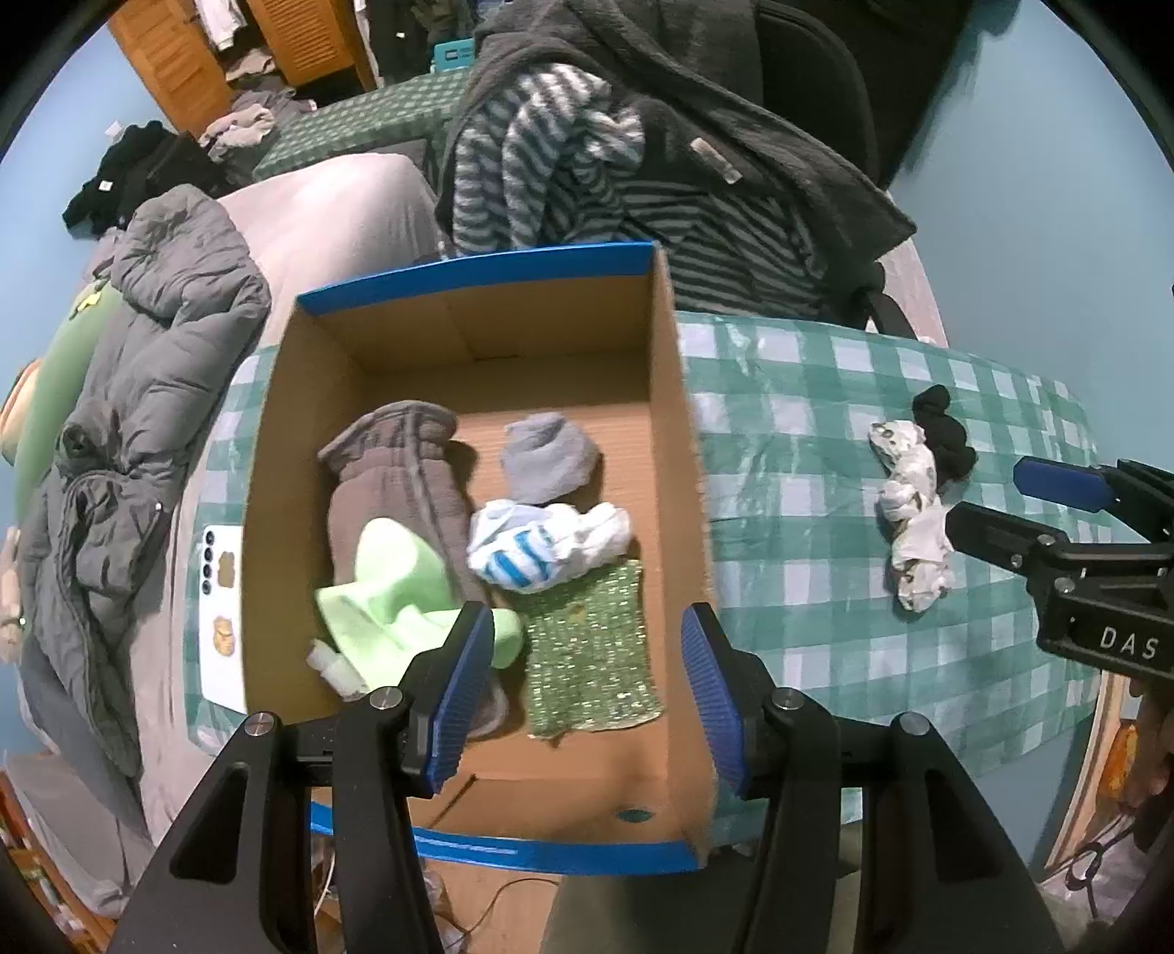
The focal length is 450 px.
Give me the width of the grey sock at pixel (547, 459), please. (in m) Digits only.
0.060
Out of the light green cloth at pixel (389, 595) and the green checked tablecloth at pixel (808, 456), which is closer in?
light green cloth
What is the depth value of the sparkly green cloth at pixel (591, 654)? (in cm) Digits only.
25.6
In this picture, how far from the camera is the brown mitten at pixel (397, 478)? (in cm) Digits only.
24.8
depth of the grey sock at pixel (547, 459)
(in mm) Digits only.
255
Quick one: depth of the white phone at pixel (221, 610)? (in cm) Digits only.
28.0
